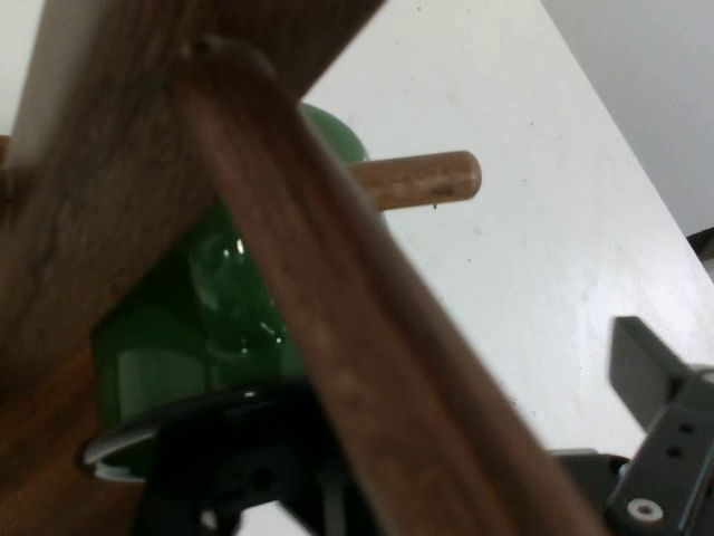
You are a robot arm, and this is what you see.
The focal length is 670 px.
<question>Measure the point at (28, 187) to the point at (18, 54), straight line.
[1] 299 millimetres [2] 466 millimetres [3] 724 millimetres [4] 192 millimetres</question>
<answer>[4] 192 millimetres</answer>
<question>Seen from the camera, which is farther off, the point at (70, 408) or the point at (580, 367)?
[1] the point at (70, 408) [2] the point at (580, 367)</question>
<answer>[2] the point at (580, 367)</answer>
<question>Is the point at (28, 187) farther from the camera than the point at (482, 38), or is it the other way around?
[1] the point at (28, 187) [2] the point at (482, 38)</question>
<answer>[2] the point at (482, 38)</answer>
